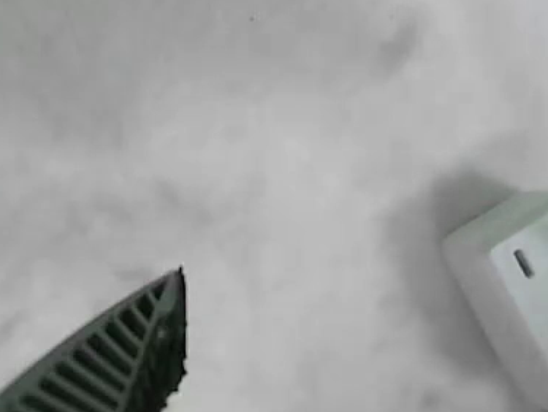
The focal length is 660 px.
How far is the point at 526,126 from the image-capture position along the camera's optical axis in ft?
0.570

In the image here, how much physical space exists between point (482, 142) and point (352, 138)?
0.035 meters

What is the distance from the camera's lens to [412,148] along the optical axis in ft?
0.547

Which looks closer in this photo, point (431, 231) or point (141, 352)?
point (141, 352)

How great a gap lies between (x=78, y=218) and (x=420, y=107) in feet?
0.286

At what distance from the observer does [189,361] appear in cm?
16.1

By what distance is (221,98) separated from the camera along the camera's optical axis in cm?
15.3

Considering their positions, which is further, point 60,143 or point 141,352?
point 60,143

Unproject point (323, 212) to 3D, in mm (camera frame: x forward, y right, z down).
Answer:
(164, 12, 2)

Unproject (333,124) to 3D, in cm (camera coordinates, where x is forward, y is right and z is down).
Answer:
(16.1, 1.4, -2.0)

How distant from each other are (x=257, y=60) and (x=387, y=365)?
0.084 metres

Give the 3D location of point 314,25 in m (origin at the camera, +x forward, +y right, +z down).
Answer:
(0.156, 0.010, -0.043)

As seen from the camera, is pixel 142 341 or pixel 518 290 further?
pixel 518 290

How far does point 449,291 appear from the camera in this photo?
0.175m

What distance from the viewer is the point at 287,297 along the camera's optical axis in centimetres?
16.5

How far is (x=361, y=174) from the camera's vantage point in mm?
165

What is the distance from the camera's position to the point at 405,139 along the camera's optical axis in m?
0.166

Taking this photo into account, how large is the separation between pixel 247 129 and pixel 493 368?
9.2cm

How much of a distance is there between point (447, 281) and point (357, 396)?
0.123 ft

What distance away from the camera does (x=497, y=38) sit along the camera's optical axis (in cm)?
16.8

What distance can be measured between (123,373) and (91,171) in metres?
0.062
